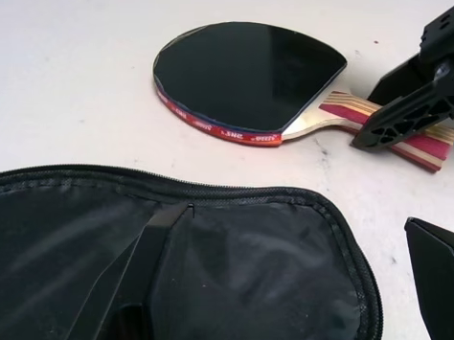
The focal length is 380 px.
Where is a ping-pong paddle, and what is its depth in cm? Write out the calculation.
Location: (253, 83)
Opposite edges: (153, 69), (365, 100)
Span in pixels = sqrt((365 - 153)^2 + (100 - 69)^2) = 214 px
Real span: about 17.8 cm
Depth = focal length * real span / span in pixels = 380 * 17.8 / 214 = 31.6 cm
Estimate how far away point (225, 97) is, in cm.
30.0
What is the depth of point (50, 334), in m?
0.18
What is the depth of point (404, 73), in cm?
28.7
